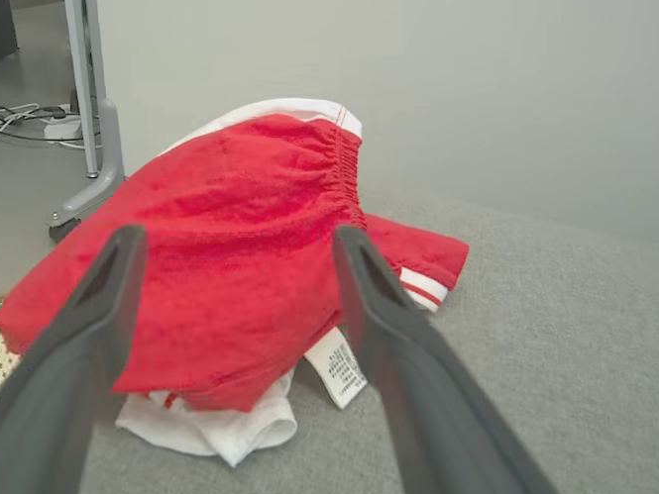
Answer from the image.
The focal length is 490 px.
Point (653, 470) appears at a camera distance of 9.2 inches.
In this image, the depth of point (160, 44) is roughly 30.5 inches.
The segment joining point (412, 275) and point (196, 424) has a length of 5.6 inches.
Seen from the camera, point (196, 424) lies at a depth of 8.3 inches.
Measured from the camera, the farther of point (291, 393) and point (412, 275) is point (412, 275).
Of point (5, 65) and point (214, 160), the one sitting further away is point (5, 65).
